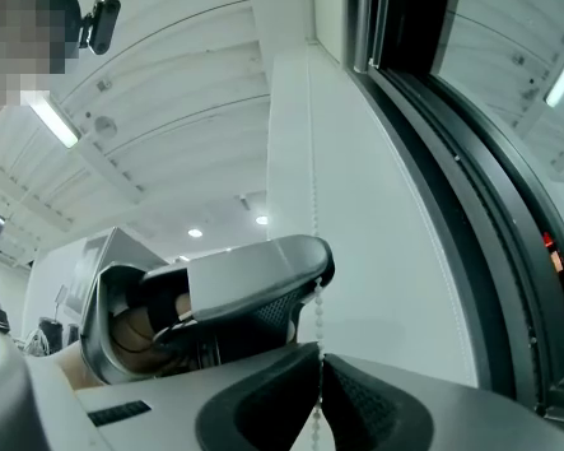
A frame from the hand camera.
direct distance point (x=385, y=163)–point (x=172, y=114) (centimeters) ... 174.2
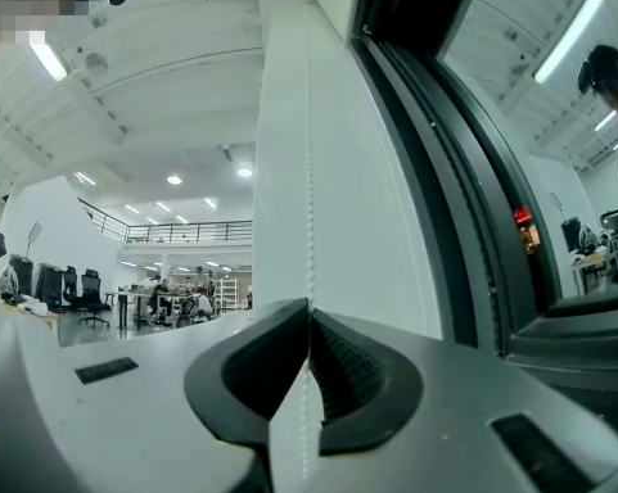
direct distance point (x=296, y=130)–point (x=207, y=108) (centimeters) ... 178.1
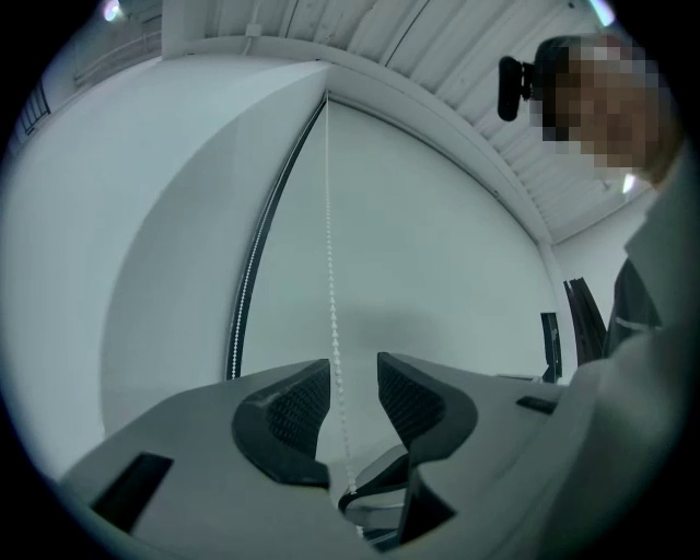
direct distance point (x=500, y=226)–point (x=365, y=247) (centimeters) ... 110.3
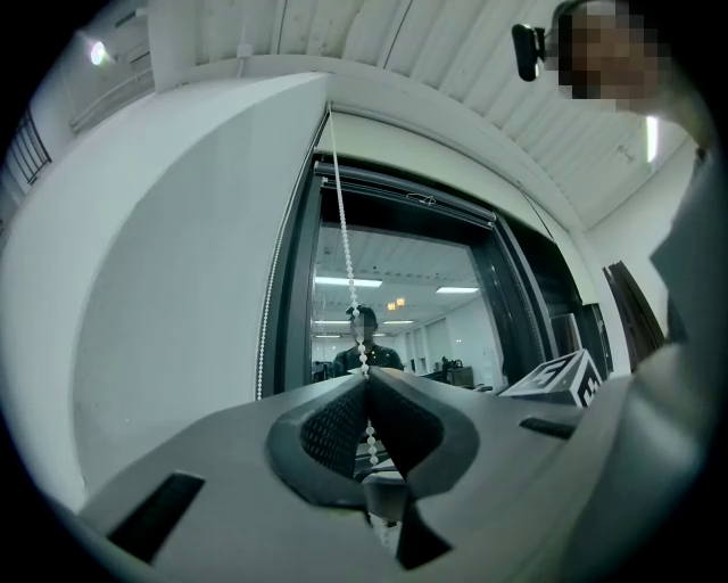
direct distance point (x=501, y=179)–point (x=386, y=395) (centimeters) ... 161.5
